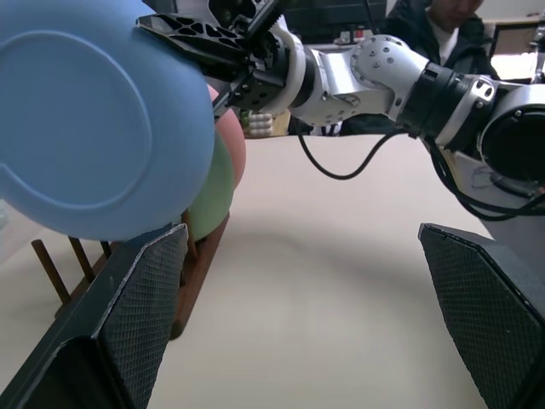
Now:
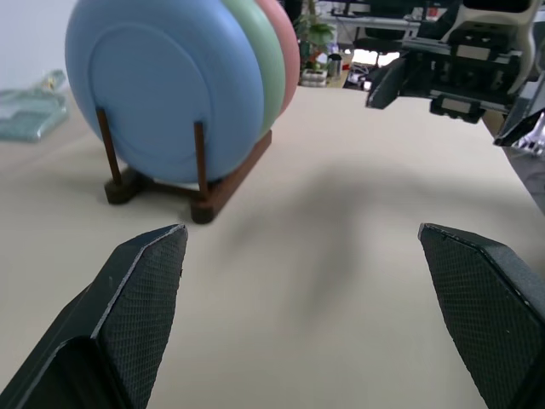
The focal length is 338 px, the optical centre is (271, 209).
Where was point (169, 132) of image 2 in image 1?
hidden
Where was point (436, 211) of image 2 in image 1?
[406, 273]
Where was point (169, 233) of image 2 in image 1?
on the gripper
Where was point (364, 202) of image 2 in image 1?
[334, 277]
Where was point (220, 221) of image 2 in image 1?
[190, 336]
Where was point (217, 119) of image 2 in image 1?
hidden
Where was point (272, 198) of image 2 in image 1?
[240, 291]
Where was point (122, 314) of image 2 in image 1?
on the gripper
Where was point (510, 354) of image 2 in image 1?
on the gripper
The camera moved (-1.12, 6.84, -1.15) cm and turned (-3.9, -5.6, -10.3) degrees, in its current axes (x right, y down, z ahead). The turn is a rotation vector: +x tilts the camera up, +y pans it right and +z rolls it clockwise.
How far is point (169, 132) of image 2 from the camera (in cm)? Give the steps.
Match in image 1: hidden, so can't triangulate
Depth ≈ 30.1 cm
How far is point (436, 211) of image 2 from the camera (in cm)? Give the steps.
Match in image 1: (406, 273)
Lens distortion: small
Corrected for the turn = (406, 273) rotated by (3.9, 5.6, 10.3) degrees = (431, 278)
Shift in y = 278 - 211 = 67 px
Pixels from centre = 278 - 209 = 69 px
Depth = (focal length * move down - pixels from centre * move ahead) / shift = (338 * 6.84 - 69 * (-1.15)) / 67 = (2311.92 - (-79.35)) / 67 = 2391.27 / 67 = 35.7 cm
